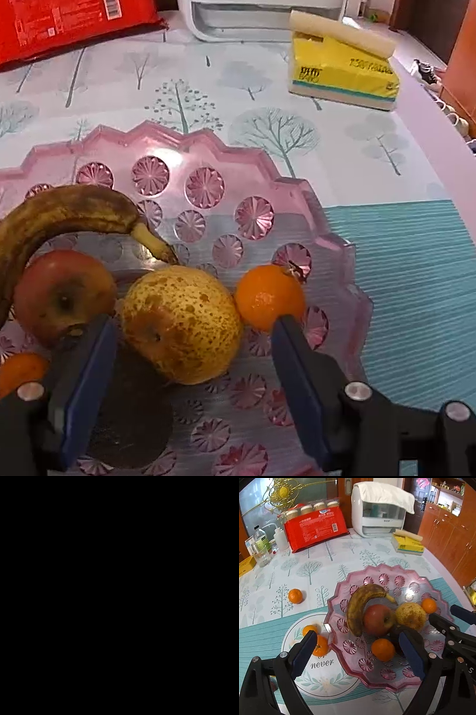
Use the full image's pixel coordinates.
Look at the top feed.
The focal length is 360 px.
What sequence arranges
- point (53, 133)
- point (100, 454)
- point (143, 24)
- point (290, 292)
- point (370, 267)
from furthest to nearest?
point (143, 24) → point (53, 133) → point (370, 267) → point (290, 292) → point (100, 454)

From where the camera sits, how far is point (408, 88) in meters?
0.46

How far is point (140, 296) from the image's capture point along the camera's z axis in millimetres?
182

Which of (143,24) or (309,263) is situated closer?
(309,263)

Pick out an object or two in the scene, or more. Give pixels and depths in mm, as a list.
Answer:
- red apple [63,294]: 180 mm
- pink scalloped fruit tray [311,204]: 217 mm
- brown-spotted banana [38,216]: 202 mm
- speckled yellow pear [185,328]: 173 mm

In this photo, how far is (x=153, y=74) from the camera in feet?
1.36

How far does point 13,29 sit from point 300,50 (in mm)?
410

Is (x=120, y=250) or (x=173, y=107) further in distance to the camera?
(x=173, y=107)

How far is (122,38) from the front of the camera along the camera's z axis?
0.48 metres

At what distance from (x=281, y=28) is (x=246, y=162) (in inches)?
14.48

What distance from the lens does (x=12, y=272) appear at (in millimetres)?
189

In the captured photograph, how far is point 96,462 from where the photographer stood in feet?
0.51

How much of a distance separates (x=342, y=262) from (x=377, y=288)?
0.09m

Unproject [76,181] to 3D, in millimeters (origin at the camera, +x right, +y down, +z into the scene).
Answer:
(-119, -42, 244)

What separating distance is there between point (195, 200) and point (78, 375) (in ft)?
0.61

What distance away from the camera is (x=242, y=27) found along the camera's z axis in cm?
47.1

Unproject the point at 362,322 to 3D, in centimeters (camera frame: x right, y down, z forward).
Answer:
(6.5, 4.3, 17.3)

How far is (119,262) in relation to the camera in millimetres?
239
